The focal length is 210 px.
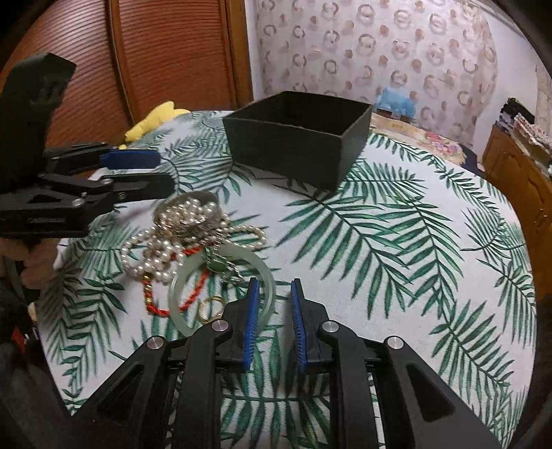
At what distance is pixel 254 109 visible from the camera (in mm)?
225

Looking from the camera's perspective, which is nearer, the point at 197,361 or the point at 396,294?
the point at 197,361

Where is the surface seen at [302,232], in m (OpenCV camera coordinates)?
(0.021, -0.001, 0.162)

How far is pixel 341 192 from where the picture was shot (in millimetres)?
188

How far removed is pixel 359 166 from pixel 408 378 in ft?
0.695

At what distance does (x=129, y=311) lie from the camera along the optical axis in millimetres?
126

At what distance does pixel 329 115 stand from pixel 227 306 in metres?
0.261

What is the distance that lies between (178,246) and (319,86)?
2155mm

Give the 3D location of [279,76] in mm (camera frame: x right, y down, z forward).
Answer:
(54, -1634, 1779)

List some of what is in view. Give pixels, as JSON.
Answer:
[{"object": "small gold ring", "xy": [211, 309]}, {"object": "pale green jade bangle", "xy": [179, 276]}]

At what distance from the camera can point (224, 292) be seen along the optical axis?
5.31 inches

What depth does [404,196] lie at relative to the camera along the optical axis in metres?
0.180

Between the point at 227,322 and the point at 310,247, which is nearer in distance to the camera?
the point at 227,322

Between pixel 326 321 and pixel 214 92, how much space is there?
1.363 meters

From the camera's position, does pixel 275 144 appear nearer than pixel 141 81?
Yes

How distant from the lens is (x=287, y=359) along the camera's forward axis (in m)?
0.104

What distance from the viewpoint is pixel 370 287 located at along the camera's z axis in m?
0.127

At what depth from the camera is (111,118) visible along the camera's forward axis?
62.2cm
